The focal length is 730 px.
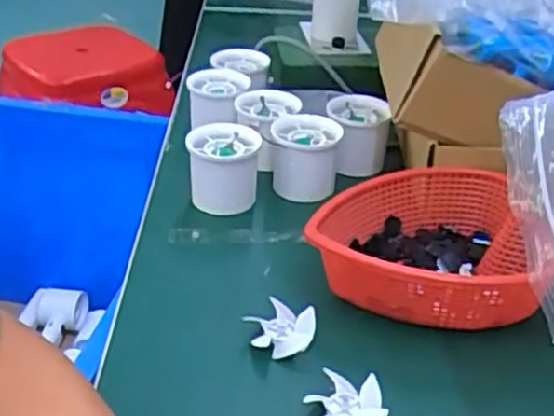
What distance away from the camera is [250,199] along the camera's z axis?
0.560 m

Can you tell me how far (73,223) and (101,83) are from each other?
1.676 feet

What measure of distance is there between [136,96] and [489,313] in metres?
1.036

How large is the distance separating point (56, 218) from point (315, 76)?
42.8cm

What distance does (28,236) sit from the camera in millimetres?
964

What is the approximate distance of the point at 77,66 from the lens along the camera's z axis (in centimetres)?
140.4

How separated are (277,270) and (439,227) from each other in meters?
0.122

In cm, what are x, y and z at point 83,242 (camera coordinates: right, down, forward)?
(-25.4, 4.4, 95.2)

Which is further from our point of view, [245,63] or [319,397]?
[245,63]

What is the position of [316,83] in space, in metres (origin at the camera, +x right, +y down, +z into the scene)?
(0.038, -0.120, 0.698)

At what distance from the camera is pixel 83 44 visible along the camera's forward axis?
1428 millimetres

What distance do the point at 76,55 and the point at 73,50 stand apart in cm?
1.1

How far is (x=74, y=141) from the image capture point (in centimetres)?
90.4

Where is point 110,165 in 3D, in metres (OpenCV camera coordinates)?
(-0.209, -0.053, 0.909)

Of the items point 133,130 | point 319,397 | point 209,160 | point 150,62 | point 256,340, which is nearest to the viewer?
point 319,397

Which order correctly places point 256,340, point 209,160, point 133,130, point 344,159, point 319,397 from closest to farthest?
1. point 319,397
2. point 256,340
3. point 209,160
4. point 344,159
5. point 133,130

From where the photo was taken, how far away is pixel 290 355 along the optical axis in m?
0.423

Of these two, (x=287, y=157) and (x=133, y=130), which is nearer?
(x=287, y=157)

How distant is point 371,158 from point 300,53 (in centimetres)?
14.0

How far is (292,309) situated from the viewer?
0.447m

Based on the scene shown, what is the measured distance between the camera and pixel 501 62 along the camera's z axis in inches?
18.47

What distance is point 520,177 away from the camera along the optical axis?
0.308 metres

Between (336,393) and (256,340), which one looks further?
(256,340)
